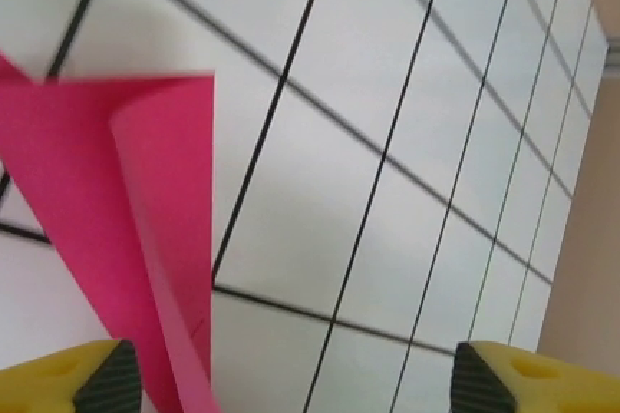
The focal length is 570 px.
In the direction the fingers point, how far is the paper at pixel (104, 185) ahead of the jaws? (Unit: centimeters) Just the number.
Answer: 10.2
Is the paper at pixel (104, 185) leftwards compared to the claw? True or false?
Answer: True.
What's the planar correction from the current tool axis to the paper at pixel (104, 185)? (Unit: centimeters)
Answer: left 6.5 / down 2.3
